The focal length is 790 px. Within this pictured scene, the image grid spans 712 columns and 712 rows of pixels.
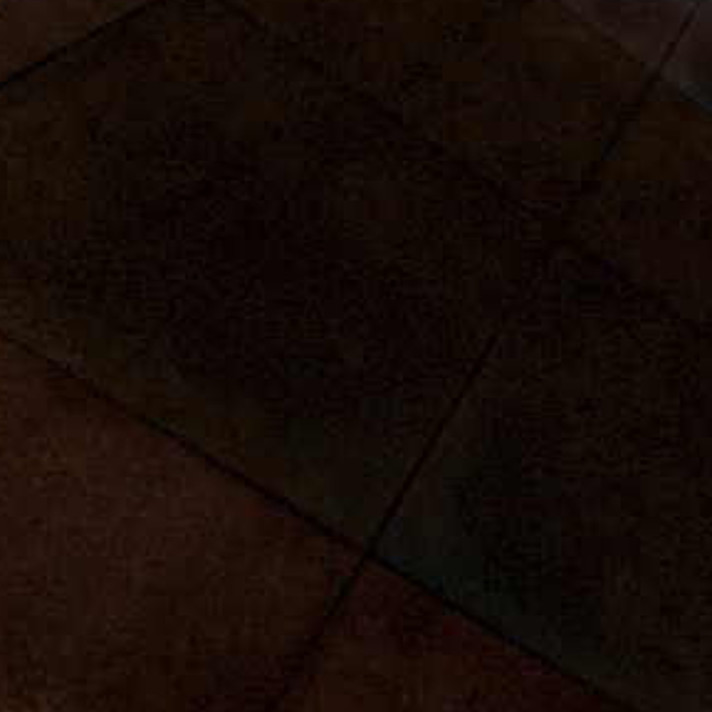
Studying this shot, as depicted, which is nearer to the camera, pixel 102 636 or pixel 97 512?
pixel 102 636

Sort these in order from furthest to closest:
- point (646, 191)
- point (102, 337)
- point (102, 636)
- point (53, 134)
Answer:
point (646, 191) > point (53, 134) > point (102, 337) > point (102, 636)

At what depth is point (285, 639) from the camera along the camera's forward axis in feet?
5.75

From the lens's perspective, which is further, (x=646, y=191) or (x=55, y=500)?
(x=646, y=191)

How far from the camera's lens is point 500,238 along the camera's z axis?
110 inches

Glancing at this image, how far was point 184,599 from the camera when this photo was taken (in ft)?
5.77

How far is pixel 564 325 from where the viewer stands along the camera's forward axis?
8.60ft

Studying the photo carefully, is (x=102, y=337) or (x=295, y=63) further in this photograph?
(x=295, y=63)

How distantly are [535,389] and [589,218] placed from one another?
0.93 m

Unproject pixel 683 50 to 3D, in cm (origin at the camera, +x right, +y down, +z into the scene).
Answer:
(171, -156, 411)

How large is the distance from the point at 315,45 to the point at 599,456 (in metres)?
1.79

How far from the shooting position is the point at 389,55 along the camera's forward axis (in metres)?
3.21

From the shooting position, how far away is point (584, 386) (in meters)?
2.48

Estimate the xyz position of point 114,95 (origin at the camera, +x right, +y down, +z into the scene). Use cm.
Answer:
(-65, -72, 264)

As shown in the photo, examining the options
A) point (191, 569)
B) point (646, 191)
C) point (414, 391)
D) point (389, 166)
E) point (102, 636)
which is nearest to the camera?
point (102, 636)

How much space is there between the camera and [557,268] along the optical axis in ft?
9.13

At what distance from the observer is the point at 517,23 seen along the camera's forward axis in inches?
145

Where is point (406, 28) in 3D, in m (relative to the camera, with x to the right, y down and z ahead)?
(0.24, -1.25, 3.36)

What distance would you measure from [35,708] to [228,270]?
3.99 feet

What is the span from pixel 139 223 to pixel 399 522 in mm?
1072

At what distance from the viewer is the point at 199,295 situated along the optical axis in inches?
89.5

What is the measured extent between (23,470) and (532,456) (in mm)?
1269

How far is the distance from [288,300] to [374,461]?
0.54 meters
